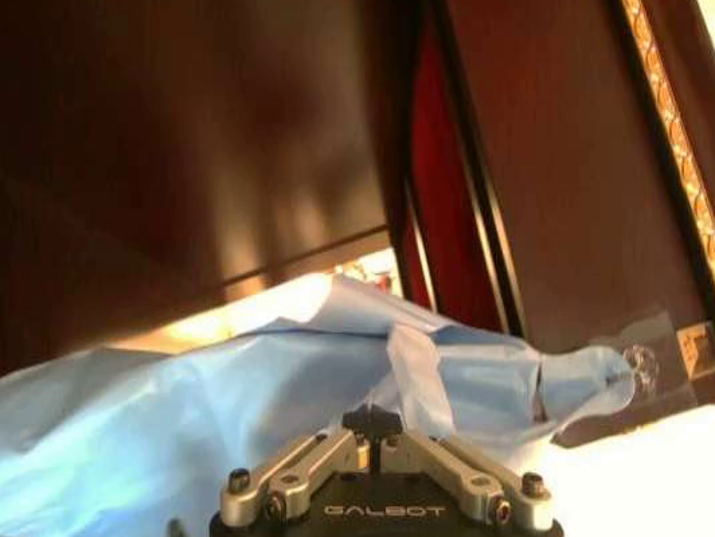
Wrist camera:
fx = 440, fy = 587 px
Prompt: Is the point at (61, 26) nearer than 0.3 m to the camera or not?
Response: no

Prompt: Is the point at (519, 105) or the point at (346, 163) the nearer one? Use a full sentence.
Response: Of the point at (519, 105) and the point at (346, 163), the lower depth value goes to the point at (519, 105).

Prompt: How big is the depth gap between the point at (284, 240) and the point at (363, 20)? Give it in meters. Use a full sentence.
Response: Along the optical axis, the point at (284, 240) is offset behind the point at (363, 20) by 0.549 m.

